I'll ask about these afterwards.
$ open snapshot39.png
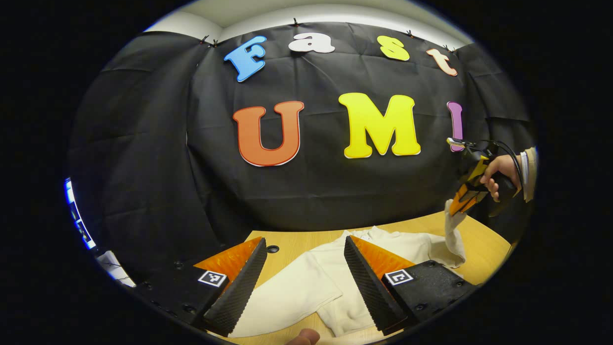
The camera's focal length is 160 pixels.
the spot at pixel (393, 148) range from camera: 55.3 centimeters.
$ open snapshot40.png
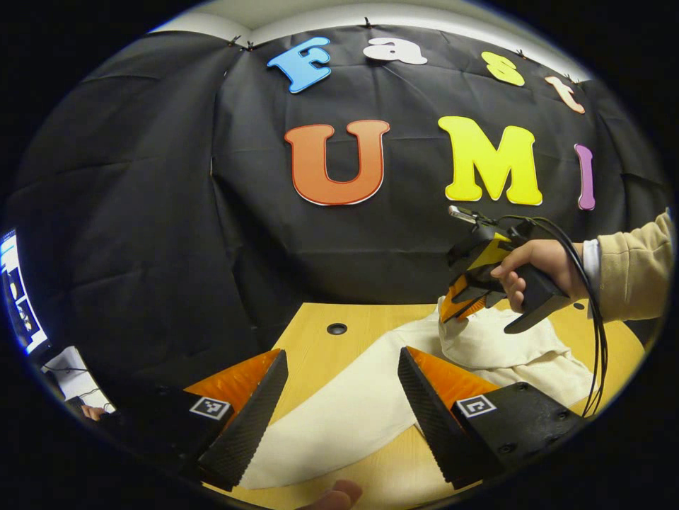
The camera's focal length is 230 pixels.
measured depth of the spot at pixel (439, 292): 62.7 centimeters.
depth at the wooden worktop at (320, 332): 53.7 centimeters.
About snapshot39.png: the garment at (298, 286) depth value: 31.9 centimeters.
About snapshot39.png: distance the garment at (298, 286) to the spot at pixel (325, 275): 8.1 centimeters.
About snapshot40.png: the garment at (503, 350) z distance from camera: 32.8 centimeters.
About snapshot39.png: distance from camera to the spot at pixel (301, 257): 44.8 centimeters.
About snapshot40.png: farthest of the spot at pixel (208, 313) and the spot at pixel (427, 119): The spot at pixel (208, 313).
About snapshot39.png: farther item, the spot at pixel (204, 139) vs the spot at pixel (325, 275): The spot at pixel (204, 139).
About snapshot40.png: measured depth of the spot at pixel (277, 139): 62.5 centimeters.
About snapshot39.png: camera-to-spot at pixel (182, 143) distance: 59.8 centimeters.
